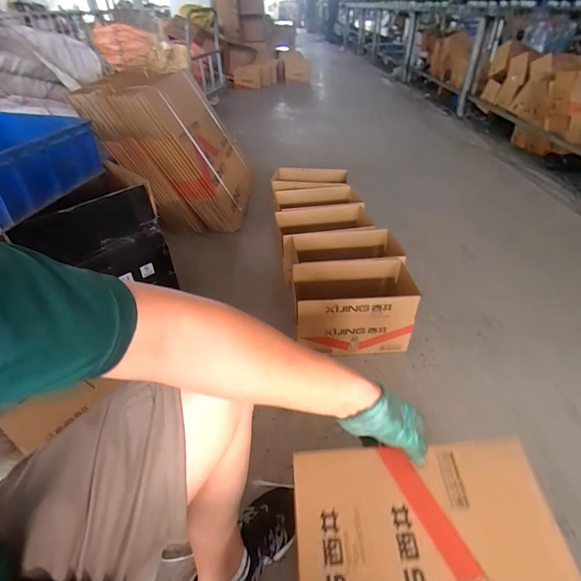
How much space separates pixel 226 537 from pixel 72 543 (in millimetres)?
249

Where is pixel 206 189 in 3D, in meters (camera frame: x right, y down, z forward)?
(-0.359, -0.429, 1.533)

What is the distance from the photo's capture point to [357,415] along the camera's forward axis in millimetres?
439

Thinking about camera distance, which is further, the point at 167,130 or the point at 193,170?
the point at 193,170

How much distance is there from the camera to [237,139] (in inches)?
107.90

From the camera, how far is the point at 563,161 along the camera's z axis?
7.140 feet

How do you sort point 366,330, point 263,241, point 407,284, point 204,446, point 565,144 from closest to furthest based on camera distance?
point 204,446, point 366,330, point 407,284, point 263,241, point 565,144

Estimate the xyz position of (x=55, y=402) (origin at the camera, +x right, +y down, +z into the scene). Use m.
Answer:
(-0.538, 0.257, 0.823)

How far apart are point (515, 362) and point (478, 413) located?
220mm

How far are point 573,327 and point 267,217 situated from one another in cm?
122.8

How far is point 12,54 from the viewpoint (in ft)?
4.686

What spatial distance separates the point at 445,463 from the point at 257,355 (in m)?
0.304

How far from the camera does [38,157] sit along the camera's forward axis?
78.7 centimetres

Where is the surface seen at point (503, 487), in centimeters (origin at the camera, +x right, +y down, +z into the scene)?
(26.1, 24.2, 44.1)

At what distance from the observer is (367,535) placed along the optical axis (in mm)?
427

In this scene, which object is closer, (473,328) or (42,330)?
(42,330)

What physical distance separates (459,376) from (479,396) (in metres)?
0.078

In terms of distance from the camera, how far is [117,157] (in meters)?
1.379

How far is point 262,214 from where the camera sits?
5.558 feet

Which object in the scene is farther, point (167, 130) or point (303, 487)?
point (167, 130)

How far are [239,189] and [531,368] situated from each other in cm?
136.5

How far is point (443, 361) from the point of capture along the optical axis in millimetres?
1068

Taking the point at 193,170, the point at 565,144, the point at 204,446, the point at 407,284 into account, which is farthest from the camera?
the point at 565,144
